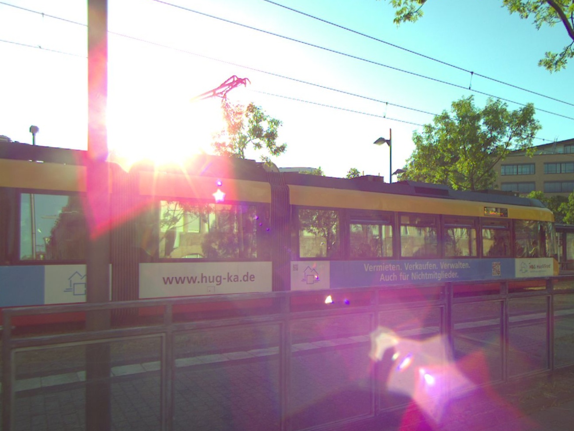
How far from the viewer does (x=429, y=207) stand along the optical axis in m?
12.8

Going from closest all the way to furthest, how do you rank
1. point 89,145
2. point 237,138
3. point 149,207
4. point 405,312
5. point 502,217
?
1. point 89,145
2. point 149,207
3. point 405,312
4. point 502,217
5. point 237,138

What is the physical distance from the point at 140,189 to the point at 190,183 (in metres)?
1.02

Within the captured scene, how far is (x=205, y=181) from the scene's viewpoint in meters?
9.16

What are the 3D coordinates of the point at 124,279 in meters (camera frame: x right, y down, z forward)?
(-3.06, 1.15, 8.13)

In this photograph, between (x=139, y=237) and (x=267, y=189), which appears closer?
(x=139, y=237)

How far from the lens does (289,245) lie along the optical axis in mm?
10168

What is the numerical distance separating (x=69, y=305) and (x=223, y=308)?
2.96 m

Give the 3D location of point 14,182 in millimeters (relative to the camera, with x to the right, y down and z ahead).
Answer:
(-4585, -523, 7326)

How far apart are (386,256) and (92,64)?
407 inches

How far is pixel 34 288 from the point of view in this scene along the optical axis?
7.34 metres

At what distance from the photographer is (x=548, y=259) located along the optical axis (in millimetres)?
16174

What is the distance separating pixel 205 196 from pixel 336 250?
4031mm

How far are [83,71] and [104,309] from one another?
6.67m

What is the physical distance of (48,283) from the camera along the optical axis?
24.5 ft

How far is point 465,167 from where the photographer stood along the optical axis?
22308 mm

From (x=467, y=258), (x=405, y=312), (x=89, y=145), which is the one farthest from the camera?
(x=467, y=258)

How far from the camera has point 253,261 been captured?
9.62 metres

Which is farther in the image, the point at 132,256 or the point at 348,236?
the point at 348,236

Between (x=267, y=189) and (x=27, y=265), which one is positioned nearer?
(x=27, y=265)

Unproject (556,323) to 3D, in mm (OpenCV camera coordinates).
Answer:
(4121, 1585, 6673)

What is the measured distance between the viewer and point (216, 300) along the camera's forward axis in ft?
30.0

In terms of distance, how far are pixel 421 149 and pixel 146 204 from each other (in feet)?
55.1
